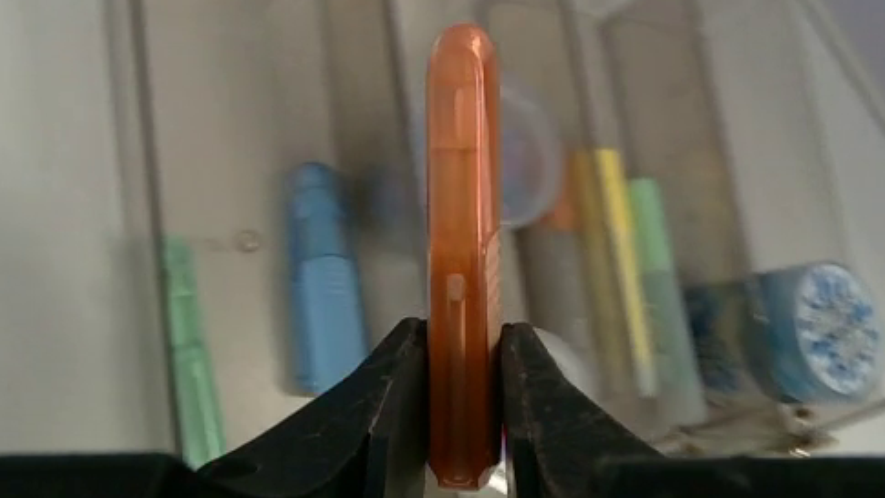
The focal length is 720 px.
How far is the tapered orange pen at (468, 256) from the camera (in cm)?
12.7
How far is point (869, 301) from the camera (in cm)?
32.7
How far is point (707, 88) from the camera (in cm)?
31.6
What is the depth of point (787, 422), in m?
0.316
